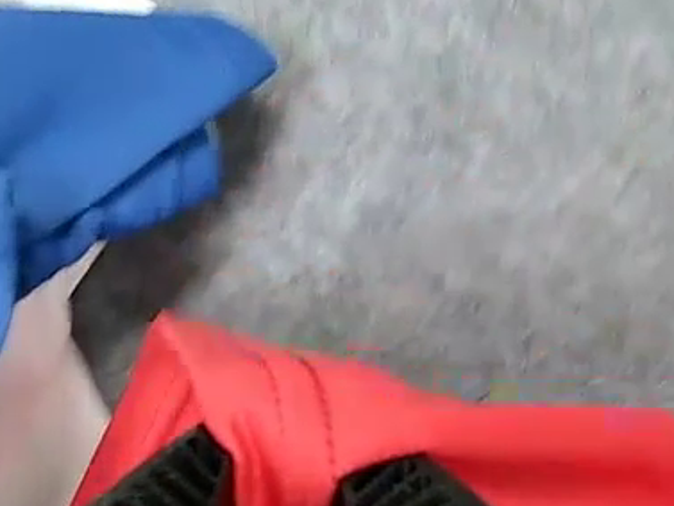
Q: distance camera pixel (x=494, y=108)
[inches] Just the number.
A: 10.5
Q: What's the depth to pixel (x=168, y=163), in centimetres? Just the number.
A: 20.9
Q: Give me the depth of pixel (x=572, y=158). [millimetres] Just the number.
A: 267
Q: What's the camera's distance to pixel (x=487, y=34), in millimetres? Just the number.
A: 269
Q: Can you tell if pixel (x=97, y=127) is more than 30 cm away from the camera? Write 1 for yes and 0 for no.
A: 0
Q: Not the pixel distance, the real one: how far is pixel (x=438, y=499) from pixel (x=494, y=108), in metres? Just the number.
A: 0.184
